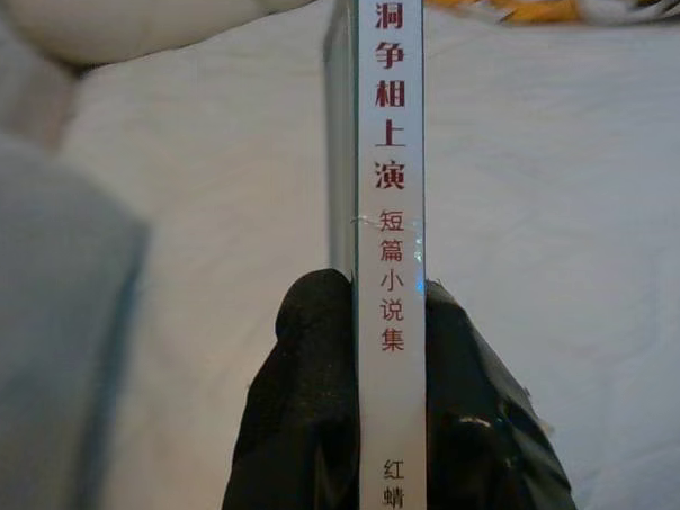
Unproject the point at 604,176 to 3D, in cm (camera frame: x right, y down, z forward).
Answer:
(24.6, -7.3, 42.8)

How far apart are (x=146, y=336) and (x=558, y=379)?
1.001 feet

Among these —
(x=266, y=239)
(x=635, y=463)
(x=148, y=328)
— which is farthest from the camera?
(x=266, y=239)

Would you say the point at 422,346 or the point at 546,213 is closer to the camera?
the point at 422,346

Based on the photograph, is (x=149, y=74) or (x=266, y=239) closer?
(x=266, y=239)

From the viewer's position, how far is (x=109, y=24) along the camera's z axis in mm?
963

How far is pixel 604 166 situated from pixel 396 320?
0.458 meters

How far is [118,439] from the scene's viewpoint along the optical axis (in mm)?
303

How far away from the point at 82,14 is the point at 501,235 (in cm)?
99.3

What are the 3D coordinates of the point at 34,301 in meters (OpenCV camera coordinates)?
(-0.183, 0.028, 0.269)

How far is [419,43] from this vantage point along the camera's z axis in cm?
7.2

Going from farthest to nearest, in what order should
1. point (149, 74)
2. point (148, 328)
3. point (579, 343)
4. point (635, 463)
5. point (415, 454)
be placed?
1. point (149, 74)
2. point (148, 328)
3. point (579, 343)
4. point (635, 463)
5. point (415, 454)

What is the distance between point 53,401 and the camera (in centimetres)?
25.9

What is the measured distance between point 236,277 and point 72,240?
13.0cm

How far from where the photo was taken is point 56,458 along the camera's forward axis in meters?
0.253

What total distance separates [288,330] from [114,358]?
336mm

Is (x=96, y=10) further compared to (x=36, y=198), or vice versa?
(x=96, y=10)

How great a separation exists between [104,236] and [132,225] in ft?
0.227

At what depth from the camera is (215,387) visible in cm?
31.5

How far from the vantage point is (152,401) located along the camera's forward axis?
31.8cm

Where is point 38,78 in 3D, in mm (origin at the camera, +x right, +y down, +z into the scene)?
(-553, -325, 832)

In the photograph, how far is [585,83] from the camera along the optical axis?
0.566m

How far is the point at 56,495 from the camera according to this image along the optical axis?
9.68 inches
